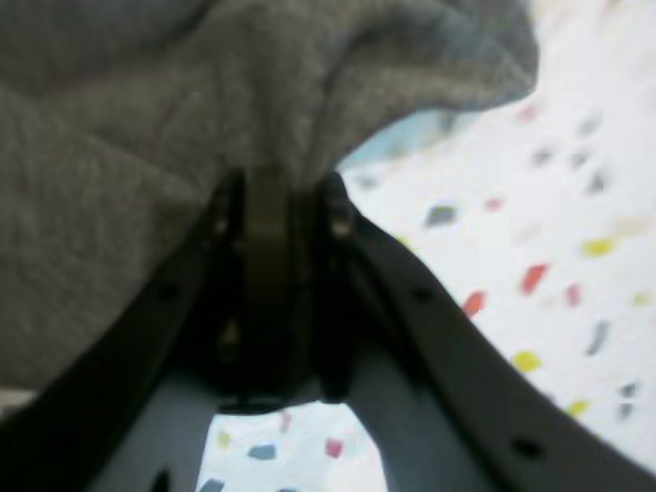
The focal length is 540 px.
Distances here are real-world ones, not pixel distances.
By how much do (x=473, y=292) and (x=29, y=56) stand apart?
159mm

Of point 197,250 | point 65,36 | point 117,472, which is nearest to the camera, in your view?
point 117,472

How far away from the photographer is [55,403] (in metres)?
0.06

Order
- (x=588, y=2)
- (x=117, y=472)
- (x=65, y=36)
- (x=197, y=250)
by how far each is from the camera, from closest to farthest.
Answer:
(x=117, y=472)
(x=197, y=250)
(x=65, y=36)
(x=588, y=2)

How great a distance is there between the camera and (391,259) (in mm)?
91

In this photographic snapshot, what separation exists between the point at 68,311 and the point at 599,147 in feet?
0.59

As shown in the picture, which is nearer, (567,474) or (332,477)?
(567,474)

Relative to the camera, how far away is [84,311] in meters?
0.13

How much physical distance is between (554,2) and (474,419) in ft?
0.53

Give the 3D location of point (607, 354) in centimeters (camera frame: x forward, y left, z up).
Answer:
(21.8, -11.0, -4.3)

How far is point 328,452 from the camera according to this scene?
20.2cm

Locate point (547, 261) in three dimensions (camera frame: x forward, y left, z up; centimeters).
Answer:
(20.2, -8.0, -0.6)

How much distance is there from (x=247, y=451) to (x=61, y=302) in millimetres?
99

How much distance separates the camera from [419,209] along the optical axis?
0.19 m

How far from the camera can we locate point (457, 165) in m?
0.18

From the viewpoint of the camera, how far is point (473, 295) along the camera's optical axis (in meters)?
0.20

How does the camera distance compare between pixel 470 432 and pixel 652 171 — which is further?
pixel 652 171

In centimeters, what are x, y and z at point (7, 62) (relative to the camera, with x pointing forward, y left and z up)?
(12.7, 7.9, 4.5)

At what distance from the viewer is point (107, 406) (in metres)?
0.06

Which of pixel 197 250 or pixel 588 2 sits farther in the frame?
pixel 588 2

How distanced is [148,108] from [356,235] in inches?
2.53

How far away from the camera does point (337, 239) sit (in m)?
0.10

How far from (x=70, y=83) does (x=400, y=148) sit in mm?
101
